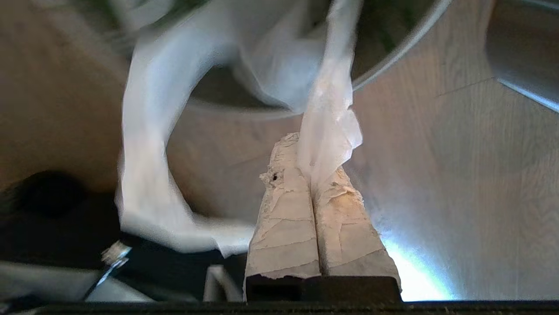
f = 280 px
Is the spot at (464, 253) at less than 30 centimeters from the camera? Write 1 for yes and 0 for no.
0

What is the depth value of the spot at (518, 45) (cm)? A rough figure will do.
37 centimeters

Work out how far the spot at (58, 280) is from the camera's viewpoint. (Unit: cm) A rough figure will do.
40 centimeters

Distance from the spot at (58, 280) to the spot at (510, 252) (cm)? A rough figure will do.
93 centimeters

